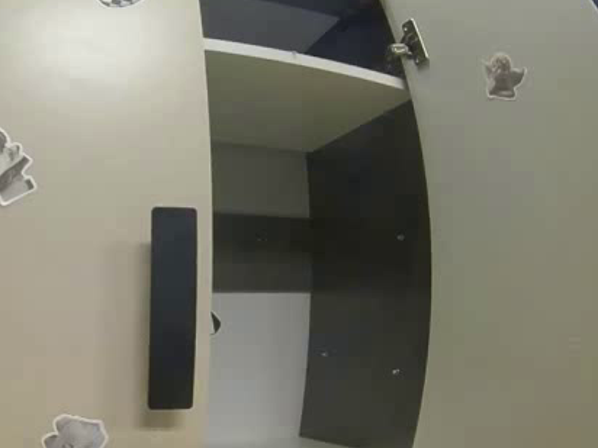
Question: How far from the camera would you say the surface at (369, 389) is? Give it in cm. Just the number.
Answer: 51.5

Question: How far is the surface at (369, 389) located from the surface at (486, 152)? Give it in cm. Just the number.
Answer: 32.1

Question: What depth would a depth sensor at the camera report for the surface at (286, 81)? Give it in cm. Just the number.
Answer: 43.3

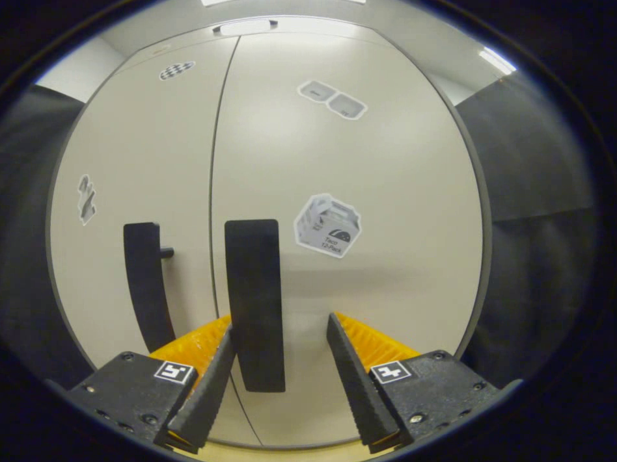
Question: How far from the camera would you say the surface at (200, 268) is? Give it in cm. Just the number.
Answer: 13.1

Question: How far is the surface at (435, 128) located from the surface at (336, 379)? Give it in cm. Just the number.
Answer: 27.8

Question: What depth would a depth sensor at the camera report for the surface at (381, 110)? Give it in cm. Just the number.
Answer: 15.0

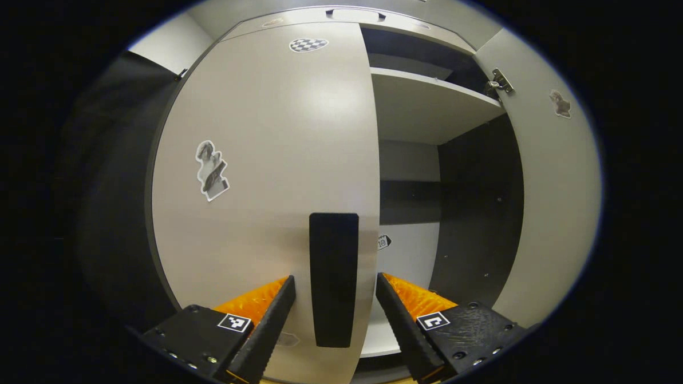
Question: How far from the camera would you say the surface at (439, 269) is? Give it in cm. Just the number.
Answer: 38.8

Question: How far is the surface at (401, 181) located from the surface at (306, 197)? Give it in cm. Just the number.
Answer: 33.6

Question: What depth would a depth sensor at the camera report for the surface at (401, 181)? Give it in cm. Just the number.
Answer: 42.2

